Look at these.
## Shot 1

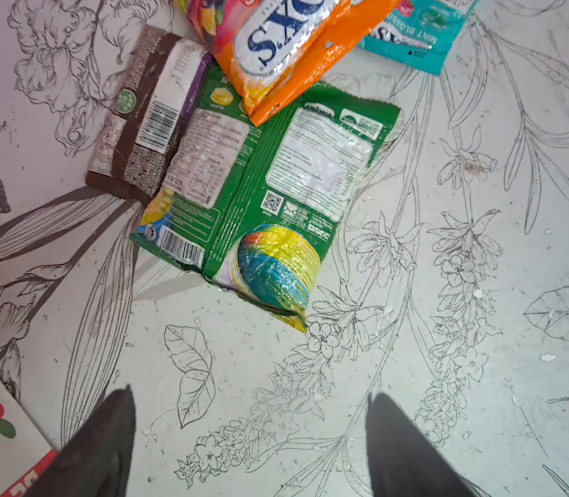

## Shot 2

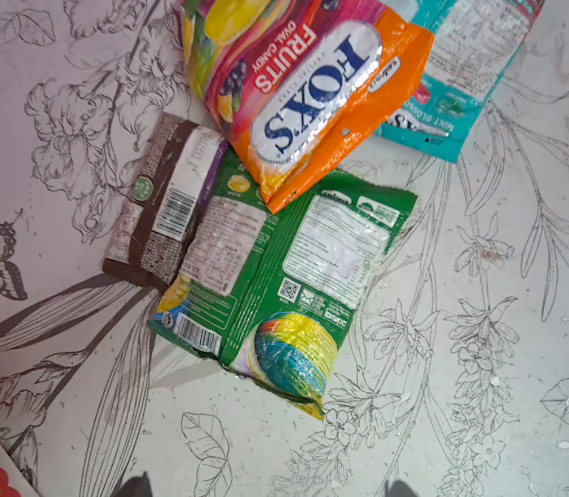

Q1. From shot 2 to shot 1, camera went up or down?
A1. down

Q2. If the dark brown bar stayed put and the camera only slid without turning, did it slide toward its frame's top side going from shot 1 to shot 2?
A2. yes

